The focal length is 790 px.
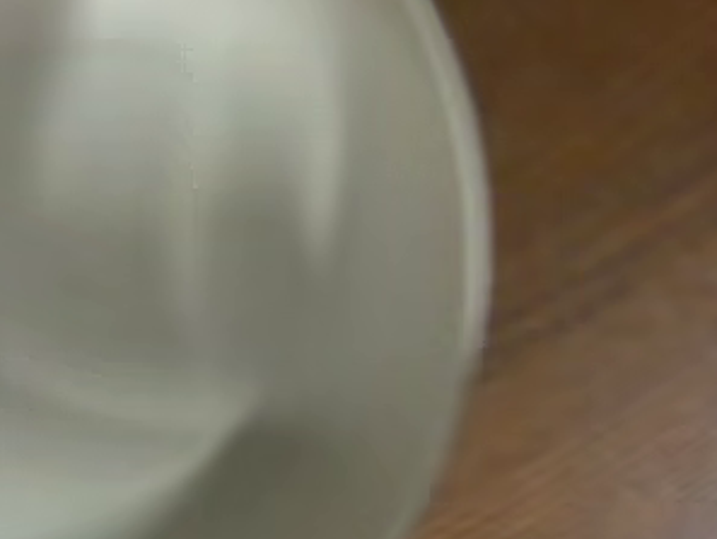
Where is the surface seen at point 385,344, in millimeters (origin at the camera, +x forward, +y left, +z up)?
(187, -6, -18)

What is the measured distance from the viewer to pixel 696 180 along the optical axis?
0.585ft

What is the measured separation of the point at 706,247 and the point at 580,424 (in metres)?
0.05

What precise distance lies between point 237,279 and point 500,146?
0.07 m

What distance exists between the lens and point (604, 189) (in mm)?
181

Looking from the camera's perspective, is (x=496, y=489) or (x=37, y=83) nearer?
(x=496, y=489)

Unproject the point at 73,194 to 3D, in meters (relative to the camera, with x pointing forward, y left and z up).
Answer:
(0.202, 0.076, 0.020)

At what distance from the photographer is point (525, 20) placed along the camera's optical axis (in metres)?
0.18

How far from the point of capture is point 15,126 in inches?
8.07

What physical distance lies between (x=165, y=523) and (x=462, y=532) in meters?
0.07

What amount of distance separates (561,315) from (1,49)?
160 mm

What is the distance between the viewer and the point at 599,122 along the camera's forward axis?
7.16 inches

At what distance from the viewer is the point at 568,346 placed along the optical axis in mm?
181

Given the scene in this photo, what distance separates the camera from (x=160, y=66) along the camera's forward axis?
0.653 feet

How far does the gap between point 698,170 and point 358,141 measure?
0.244 ft

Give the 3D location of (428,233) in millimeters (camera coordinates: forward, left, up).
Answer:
(187, -16, 8)

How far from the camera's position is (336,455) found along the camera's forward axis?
187 mm

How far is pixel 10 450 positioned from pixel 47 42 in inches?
4.35

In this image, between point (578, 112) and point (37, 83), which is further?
point (37, 83)

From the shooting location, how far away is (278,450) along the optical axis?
0.19m

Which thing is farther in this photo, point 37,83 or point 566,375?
point 37,83
